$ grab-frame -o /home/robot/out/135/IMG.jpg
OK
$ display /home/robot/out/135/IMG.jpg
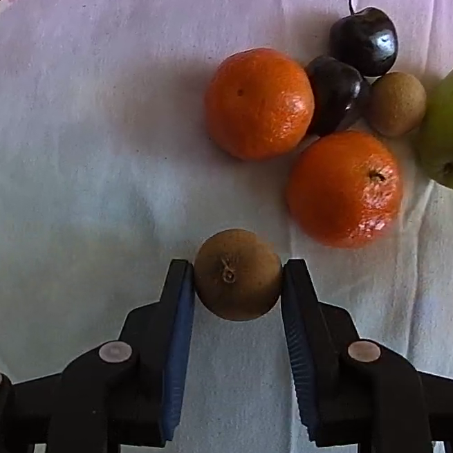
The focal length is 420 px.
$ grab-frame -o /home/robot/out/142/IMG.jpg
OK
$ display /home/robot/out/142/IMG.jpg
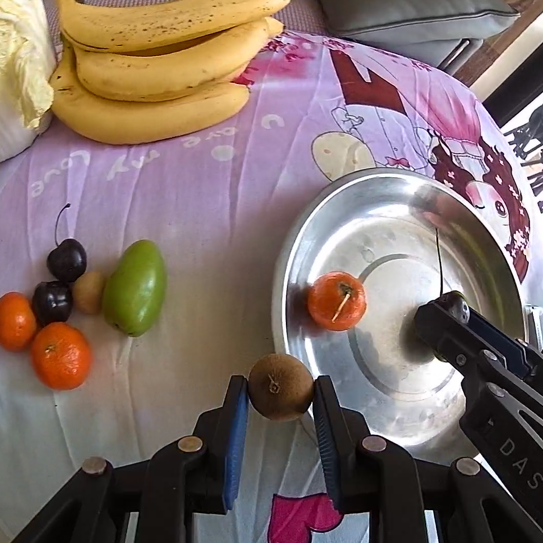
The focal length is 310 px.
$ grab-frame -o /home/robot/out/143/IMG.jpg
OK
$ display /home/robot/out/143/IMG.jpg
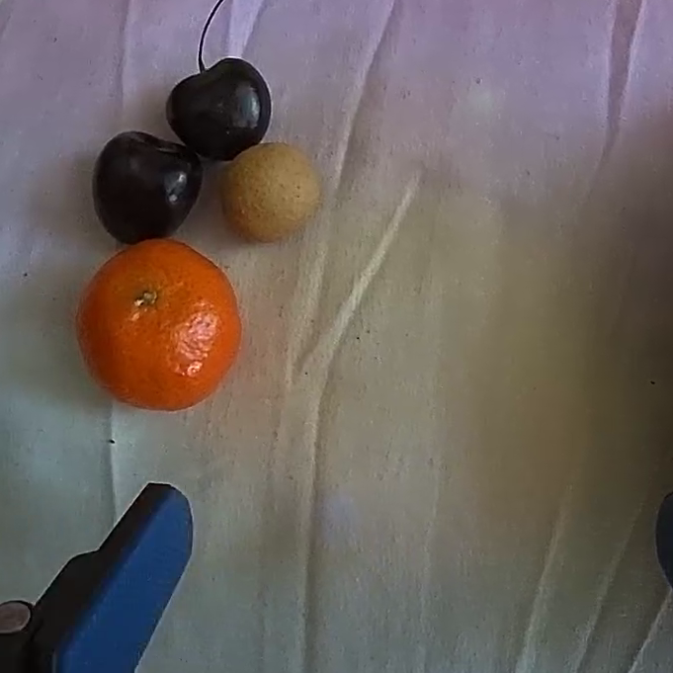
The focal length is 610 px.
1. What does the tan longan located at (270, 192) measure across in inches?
approx. 1.0 inches
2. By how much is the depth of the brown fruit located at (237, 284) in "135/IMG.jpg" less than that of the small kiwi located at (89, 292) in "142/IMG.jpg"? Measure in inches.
2.1 inches
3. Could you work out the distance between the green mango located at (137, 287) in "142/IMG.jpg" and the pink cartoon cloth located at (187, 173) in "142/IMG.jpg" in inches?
approx. 3.9 inches
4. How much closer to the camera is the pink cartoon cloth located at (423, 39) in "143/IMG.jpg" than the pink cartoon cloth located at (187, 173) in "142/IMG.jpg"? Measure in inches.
1.5 inches
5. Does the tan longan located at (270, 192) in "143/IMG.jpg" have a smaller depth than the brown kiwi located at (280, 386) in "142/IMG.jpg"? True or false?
false
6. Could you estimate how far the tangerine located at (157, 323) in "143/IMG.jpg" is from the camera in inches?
approx. 4.8 inches
